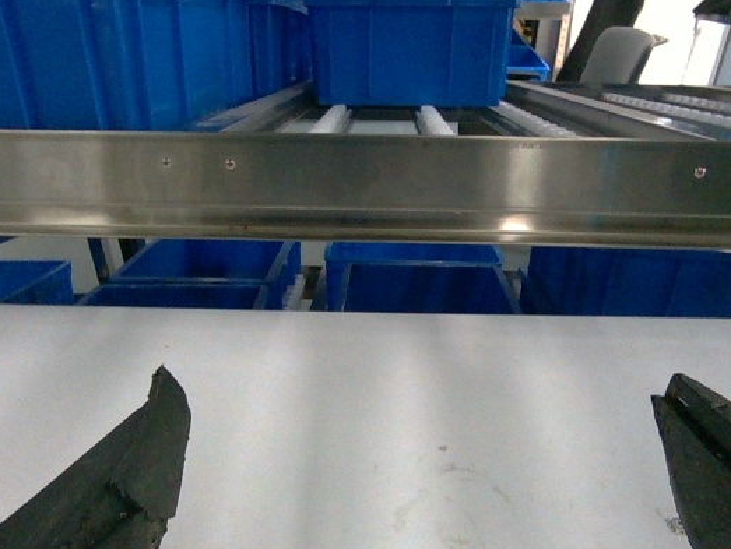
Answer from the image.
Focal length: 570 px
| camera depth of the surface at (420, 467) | 405 millimeters |
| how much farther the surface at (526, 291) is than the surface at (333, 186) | 588 millimeters |
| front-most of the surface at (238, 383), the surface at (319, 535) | the surface at (319, 535) |
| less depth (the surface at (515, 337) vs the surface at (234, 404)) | the surface at (234, 404) |
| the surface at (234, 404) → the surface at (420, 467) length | 161 millimeters |
